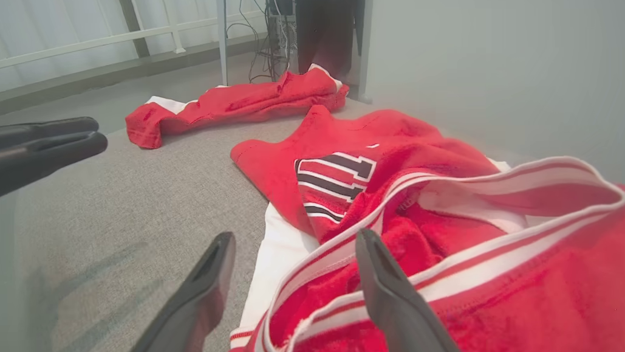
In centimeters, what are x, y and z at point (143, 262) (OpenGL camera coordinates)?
(-13.0, -6.7, -21.8)

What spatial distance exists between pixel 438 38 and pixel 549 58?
0.603 feet

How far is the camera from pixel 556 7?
0.448m

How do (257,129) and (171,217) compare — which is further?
(257,129)

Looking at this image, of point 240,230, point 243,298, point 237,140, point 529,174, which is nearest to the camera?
point 529,174

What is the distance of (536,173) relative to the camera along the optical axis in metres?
0.148

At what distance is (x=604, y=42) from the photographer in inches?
16.77

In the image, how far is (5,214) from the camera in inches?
10.82

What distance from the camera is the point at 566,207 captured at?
148 millimetres

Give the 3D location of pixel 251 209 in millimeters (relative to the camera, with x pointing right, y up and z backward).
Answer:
(-55, -29, -262)

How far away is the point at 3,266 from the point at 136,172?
0.141 metres

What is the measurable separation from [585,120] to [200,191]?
1.867 ft

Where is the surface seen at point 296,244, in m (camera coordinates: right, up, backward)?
(-0.013, -0.051, -0.223)

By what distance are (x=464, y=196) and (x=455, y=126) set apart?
53.2cm

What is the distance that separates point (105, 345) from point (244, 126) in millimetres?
294

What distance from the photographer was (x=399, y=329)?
0.069 meters

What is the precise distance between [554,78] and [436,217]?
1.561ft

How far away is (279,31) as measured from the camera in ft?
3.443

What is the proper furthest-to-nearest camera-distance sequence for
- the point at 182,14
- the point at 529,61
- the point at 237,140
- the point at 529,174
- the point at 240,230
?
1. the point at 182,14
2. the point at 529,61
3. the point at 237,140
4. the point at 240,230
5. the point at 529,174

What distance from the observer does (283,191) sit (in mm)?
262

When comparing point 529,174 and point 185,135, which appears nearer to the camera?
point 529,174

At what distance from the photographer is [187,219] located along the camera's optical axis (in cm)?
25.4

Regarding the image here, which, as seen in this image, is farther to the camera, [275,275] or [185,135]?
[185,135]
